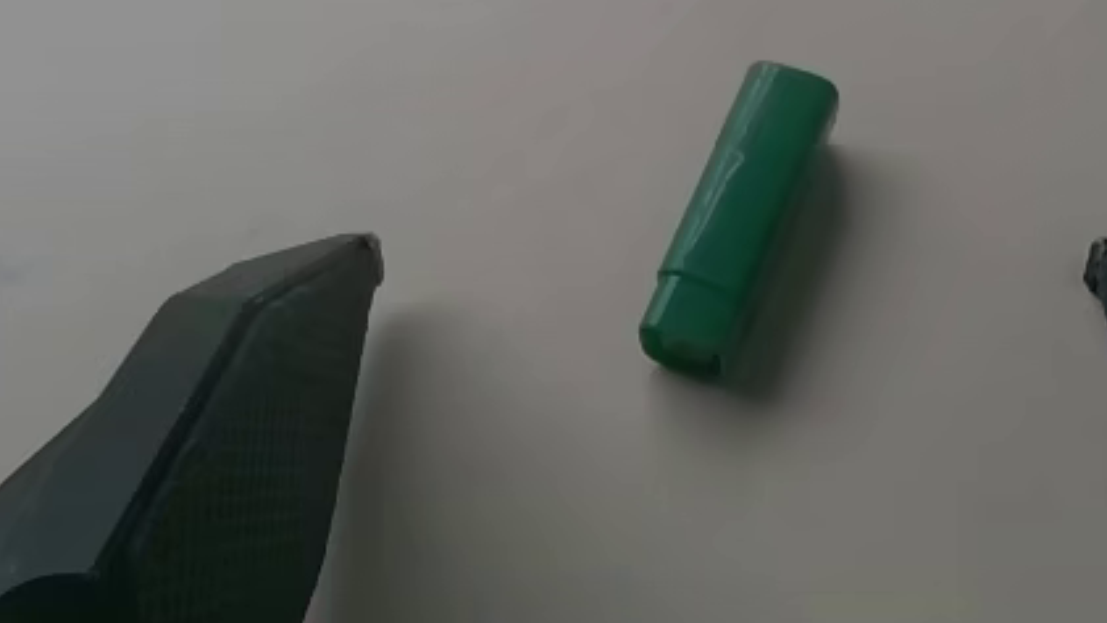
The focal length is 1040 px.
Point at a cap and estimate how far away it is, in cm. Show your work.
Location: (737, 214)
Edges: (671, 369), (802, 68)
Apparent size = √((802 − 671)² + (369 − 68)²) = 328 px
Real size ≈ 3.3 cm
Depth = focal length × real size / apparent size = 1040 × 3.3 / 328 = 10.5 cm
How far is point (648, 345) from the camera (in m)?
0.096
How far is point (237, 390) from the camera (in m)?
0.069
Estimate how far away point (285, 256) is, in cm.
9.1
